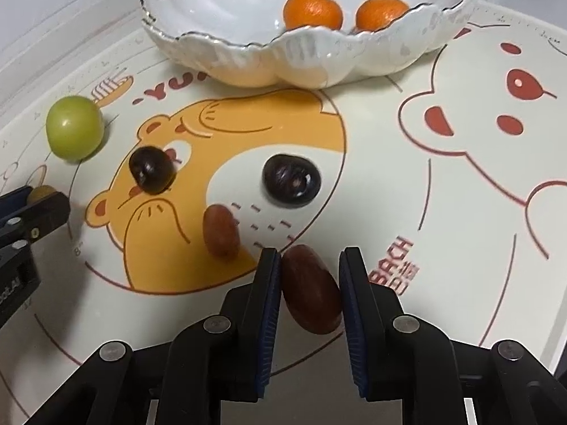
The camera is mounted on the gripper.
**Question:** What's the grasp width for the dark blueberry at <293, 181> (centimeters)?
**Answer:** 2.9cm.

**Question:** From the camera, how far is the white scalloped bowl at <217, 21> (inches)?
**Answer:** 12.5in.

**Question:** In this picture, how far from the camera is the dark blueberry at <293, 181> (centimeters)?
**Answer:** 16.7cm.

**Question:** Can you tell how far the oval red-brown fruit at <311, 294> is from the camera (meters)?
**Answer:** 0.109m.

